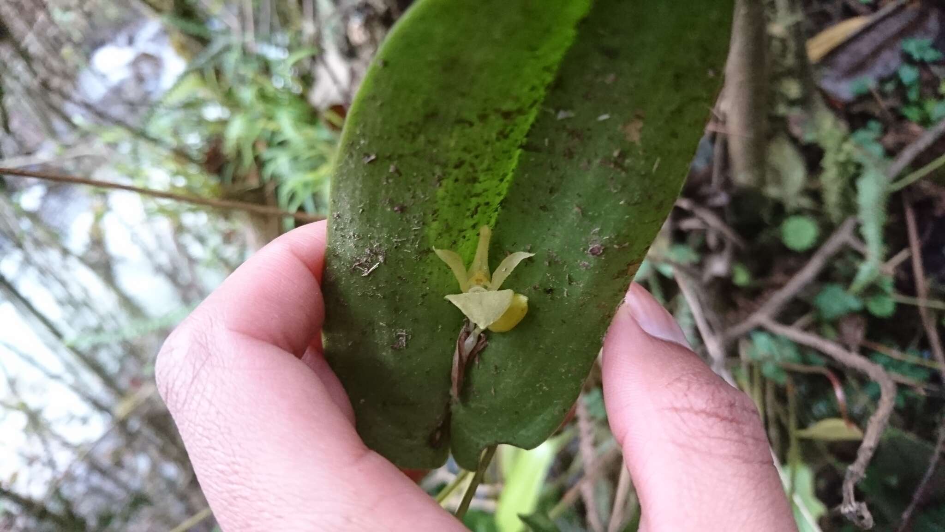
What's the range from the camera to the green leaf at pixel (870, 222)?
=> 35.6 centimeters
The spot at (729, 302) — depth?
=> 41.1 centimeters
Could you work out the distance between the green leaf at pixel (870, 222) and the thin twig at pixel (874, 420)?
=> 14.0 centimeters
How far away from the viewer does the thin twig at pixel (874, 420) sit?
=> 25.8 centimeters
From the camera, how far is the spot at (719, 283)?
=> 40.7 centimeters
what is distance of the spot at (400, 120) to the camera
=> 16.2 centimeters
